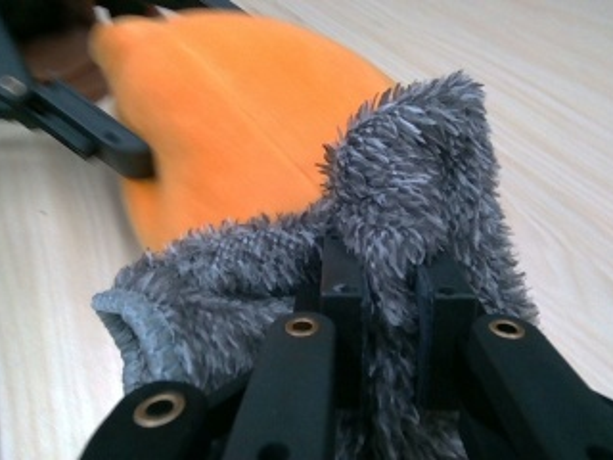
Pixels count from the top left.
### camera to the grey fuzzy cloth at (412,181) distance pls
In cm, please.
8.8 cm

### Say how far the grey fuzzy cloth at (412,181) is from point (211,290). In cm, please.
5.0 cm

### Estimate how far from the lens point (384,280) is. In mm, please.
83 mm

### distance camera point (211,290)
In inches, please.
3.7 in

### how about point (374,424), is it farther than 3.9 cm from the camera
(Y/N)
Y

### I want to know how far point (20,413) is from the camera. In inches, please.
6.9 in

